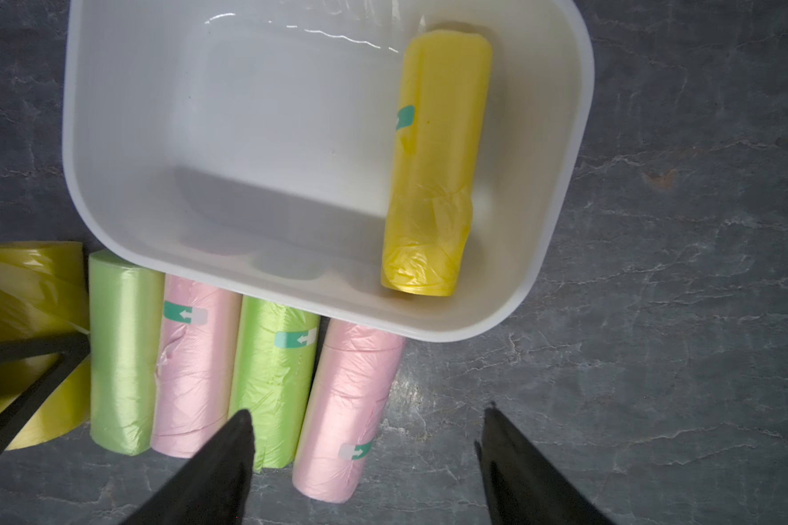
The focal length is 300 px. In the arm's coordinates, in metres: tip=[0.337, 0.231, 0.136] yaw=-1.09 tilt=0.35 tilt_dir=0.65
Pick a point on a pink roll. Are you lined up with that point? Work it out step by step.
Pink roll: pixel (361, 352)
Spot straight below the gripper: (373, 332)
Error right in the picture ≈ -0.007 m
Error up in the picture ≈ -0.012 m
Picture right, in the arm's axes = (cos(yaw), sin(yaw)) = (cos(-1.09), sin(-1.09)) = (0.462, -0.887)
Picture up, in the arm's axes = (-sin(yaw), cos(yaw)) = (0.887, 0.462)
Move = error right * picture right + error up * picture up = -0.007 * (0.462, -0.887) + (-0.012) * (0.887, 0.462) = (-0.014, 0.001) m
Target = tip + move = (0.337, 0.231) + (-0.014, 0.001) = (0.323, 0.232) m
Distance to move = sqrt((-0.014)^2 + 0.001^2) = 0.014 m
Lined up (within 0.02 m)? 0.014 < 0.02, so yes
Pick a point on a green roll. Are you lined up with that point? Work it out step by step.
Green roll: pixel (127, 287)
Spot straight below the gripper: (373, 332)
Error right in the picture ≈ -0.151 m
Error up in the picture ≈ 0.022 m
Picture right, in the arm's axes = (cos(yaw), sin(yaw)) = (cos(-1.09), sin(-1.09)) = (0.462, -0.887)
Picture up, in the arm's axes = (-sin(yaw), cos(yaw)) = (0.887, 0.462)
Move = error right * picture right + error up * picture up = -0.151 * (0.462, -0.887) + 0.022 * (0.887, 0.462) = (-0.050, 0.144) m
Target = tip + move = (0.337, 0.231) + (-0.050, 0.144) = (0.287, 0.375) m
Distance to move = sqrt((-0.050)^2 + 0.144^2) = 0.152 m
Lined up (within 0.02 m)? 0.152 >= 0.02, so no
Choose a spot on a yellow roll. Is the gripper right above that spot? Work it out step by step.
Yellow roll: pixel (447, 58)
Spot straight below the gripper: (373, 332)
Error right in the picture ≈ 0.035 m
Error up in the picture ≈ 0.138 m
Picture right, in the arm's axes = (cos(yaw), sin(yaw)) = (cos(-1.09), sin(-1.09)) = (0.462, -0.887)
Picture up, in the arm's axes = (-sin(yaw), cos(yaw)) = (0.887, 0.462)
Move = error right * picture right + error up * picture up = 0.035 * (0.462, -0.887) + 0.138 * (0.887, 0.462) = (0.139, 0.033) m
Target = tip + move = (0.337, 0.231) + (0.139, 0.033) = (0.476, 0.264) m
Distance to move = sqrt(0.139^2 + 0.033^2) = 0.143 m
Lined up (within 0.02 m)? 0.143 >= 0.02, so no
